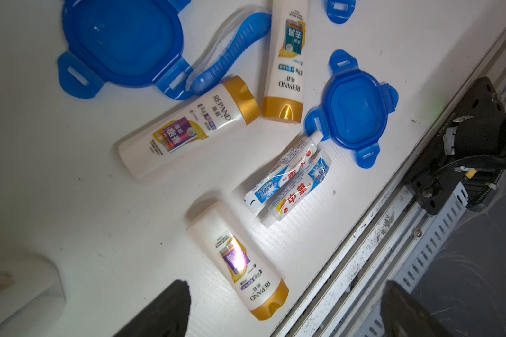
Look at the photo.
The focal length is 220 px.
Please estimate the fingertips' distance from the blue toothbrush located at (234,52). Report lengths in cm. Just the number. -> 19.0
